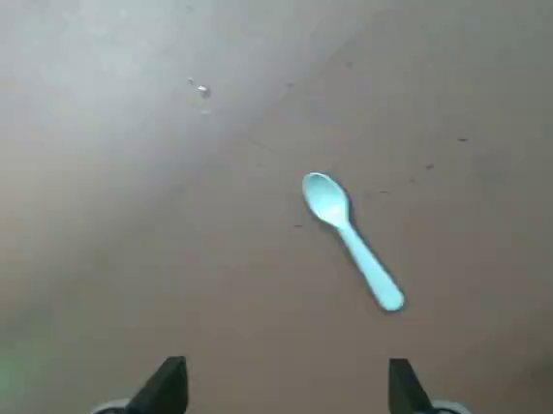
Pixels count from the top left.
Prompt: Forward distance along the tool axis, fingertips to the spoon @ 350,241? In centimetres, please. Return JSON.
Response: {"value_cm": 20.7}

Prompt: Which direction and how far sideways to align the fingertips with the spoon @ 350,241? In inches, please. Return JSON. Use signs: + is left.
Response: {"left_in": -1.8}

